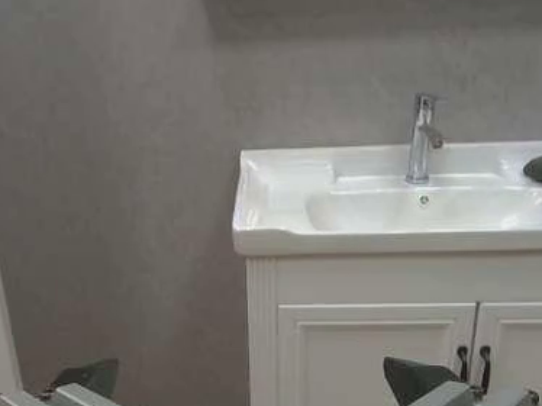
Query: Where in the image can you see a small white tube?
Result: can't see any small white tube
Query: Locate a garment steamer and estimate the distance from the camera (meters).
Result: not found
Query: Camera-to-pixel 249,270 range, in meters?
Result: 0.9
